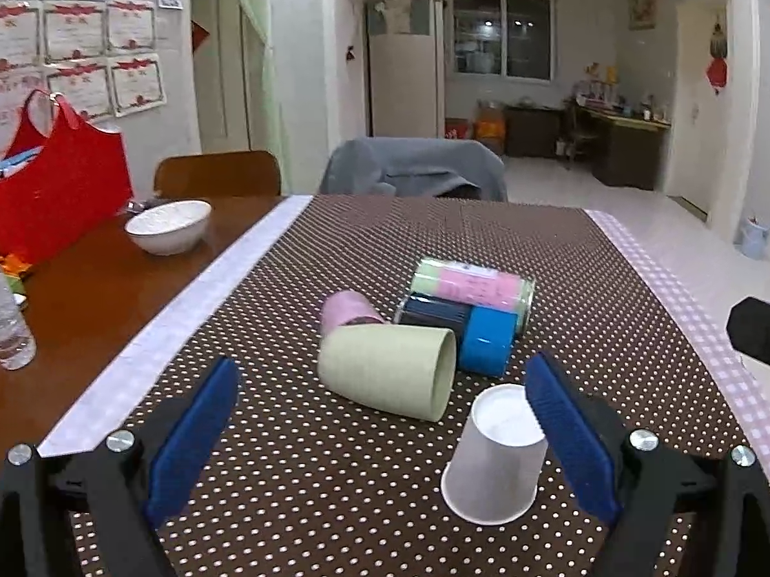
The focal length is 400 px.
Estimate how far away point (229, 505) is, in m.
0.237
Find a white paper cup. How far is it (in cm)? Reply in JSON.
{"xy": [496, 454], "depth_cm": 20.2}
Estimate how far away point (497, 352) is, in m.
0.332
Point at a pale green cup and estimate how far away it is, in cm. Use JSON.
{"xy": [386, 370], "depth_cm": 29.4}
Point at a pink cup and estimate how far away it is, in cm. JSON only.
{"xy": [347, 308], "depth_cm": 38.6}
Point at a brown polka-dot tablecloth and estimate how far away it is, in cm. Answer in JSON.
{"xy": [349, 541], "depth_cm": 21.6}
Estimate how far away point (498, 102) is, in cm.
475.9
